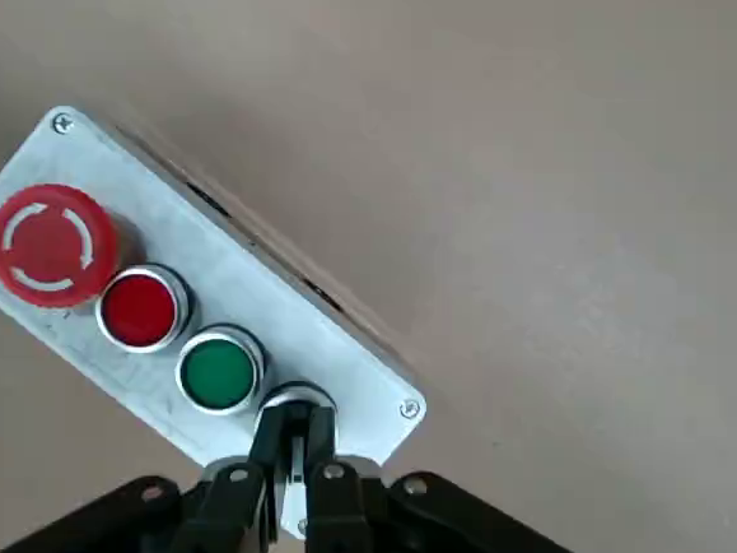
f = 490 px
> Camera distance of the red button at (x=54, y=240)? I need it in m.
Estimated at 0.150 metres.
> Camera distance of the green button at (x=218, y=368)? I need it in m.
Estimated at 0.162 metres.
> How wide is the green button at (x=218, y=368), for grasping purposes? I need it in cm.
My estimate is 2.4 centimetres.
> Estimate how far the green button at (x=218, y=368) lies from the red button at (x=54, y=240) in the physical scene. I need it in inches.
About 2.5 inches.
